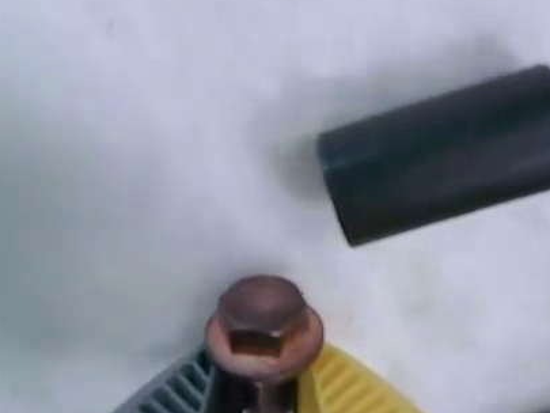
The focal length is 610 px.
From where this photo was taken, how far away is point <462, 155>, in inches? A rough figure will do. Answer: 3 inches
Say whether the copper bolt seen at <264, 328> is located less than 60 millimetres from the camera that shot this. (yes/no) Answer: no
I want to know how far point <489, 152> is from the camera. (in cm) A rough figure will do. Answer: 8 centimetres
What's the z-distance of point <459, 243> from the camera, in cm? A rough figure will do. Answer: 11 centimetres
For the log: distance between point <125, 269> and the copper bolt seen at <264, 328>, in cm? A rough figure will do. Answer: 3 centimetres
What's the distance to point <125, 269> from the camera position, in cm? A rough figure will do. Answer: 12 centimetres
